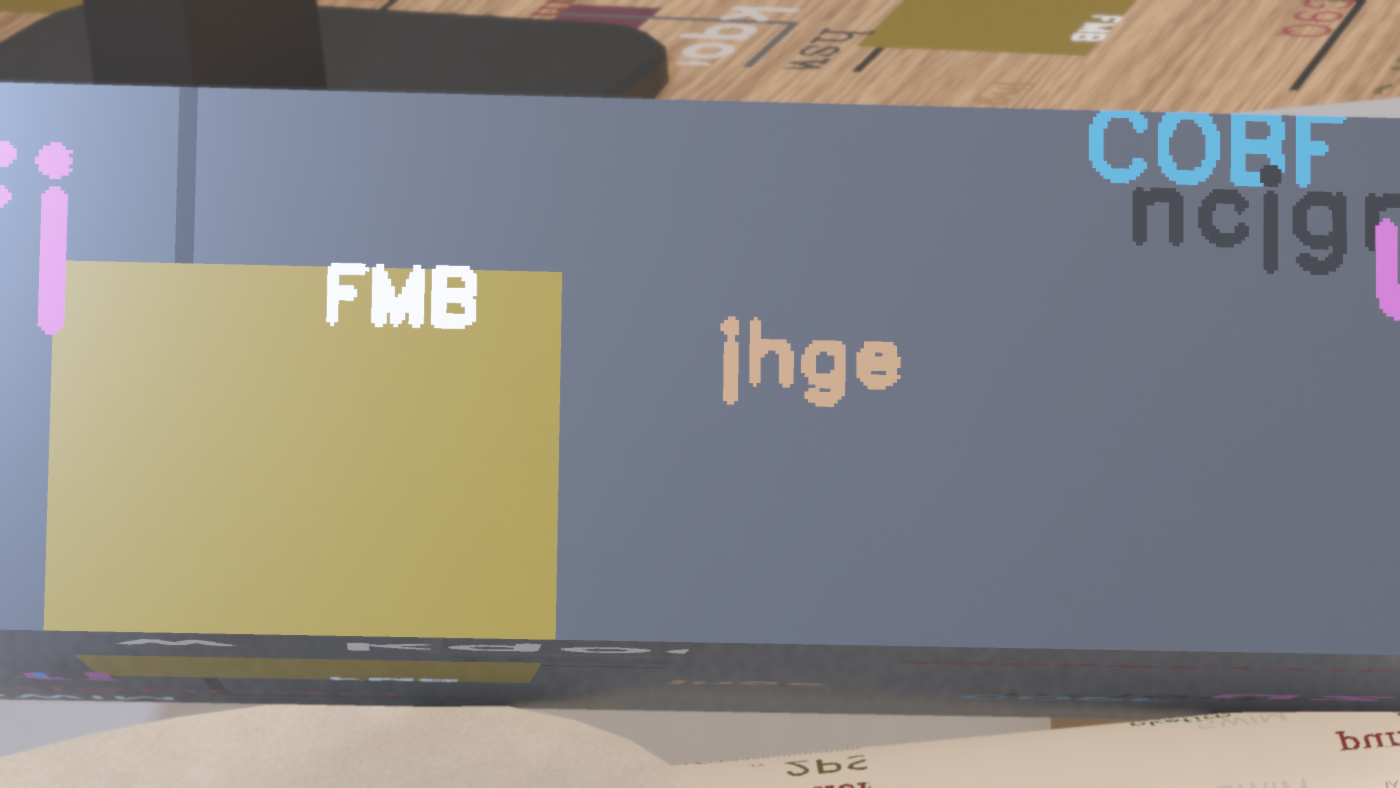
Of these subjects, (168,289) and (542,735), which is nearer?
(168,289)

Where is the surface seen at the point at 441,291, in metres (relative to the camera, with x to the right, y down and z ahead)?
(-0.027, -0.011, 0.486)

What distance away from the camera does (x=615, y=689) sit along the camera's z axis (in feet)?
1.93

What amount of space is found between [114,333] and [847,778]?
0.16m

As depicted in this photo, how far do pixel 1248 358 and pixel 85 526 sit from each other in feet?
0.40

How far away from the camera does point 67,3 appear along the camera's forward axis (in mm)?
1193

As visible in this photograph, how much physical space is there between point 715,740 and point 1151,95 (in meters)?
0.33

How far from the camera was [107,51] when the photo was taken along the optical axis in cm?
100.3

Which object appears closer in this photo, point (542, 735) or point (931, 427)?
point (931, 427)

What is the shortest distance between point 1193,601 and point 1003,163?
0.164ft

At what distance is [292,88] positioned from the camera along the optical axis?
1.04 m

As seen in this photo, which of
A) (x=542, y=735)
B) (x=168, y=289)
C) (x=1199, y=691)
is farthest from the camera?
(x=542, y=735)

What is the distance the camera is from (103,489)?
48.2cm

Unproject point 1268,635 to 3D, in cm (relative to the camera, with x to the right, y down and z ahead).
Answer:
(5.9, 2.5, 48.8)

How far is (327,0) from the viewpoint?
46.34 inches

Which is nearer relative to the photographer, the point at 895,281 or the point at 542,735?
the point at 895,281

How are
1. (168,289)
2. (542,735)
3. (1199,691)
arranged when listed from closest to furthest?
(168,289)
(1199,691)
(542,735)

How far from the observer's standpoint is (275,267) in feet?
1.59

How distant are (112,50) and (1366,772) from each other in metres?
0.47

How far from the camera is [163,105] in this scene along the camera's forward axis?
0.49m

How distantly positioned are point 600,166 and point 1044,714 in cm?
17.7

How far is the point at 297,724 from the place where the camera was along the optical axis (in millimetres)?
650

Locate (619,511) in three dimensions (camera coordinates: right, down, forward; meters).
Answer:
(-0.008, 0.012, 0.485)
